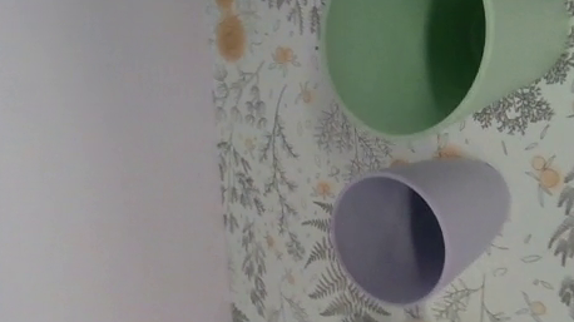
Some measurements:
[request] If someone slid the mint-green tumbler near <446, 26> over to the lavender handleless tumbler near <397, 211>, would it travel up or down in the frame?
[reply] Down.
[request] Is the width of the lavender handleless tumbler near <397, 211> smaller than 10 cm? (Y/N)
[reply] Y.
